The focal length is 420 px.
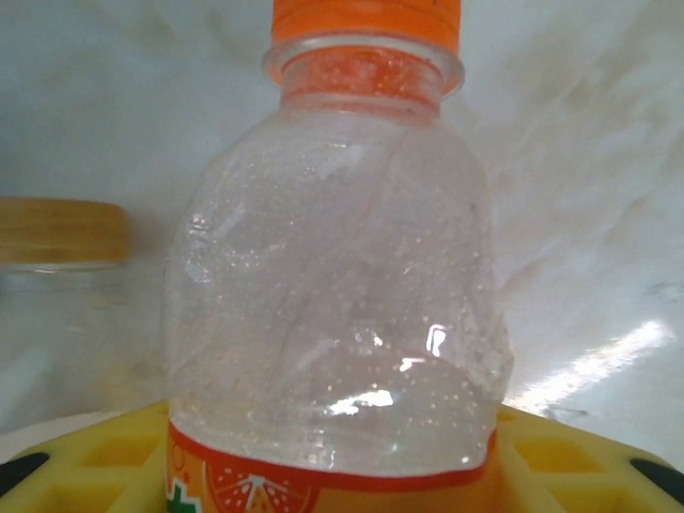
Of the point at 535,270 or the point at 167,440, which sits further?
the point at 535,270

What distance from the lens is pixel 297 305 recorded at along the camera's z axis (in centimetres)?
6.6

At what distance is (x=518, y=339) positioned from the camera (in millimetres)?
134

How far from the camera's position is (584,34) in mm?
125

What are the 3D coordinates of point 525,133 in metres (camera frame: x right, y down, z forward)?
(0.059, -0.039, 0.129)

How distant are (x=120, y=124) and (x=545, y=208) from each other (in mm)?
142

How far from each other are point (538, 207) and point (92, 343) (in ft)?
0.520

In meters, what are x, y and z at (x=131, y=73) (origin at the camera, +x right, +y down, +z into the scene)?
(-0.068, -0.063, 0.139)

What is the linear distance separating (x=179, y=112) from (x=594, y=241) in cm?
14.0

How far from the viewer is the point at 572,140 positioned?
0.419 ft

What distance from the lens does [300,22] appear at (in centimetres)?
7.8

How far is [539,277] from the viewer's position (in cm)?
13.2

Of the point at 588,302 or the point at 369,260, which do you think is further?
the point at 588,302

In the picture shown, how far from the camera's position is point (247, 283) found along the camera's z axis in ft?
0.229

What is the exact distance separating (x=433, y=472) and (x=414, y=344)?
0.059 feet

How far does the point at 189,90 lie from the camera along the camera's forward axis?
13.8cm

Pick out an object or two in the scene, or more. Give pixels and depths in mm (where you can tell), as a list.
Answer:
- orange-capped bottle (330,300): 66 mm
- tan-capped bottle (57,268)
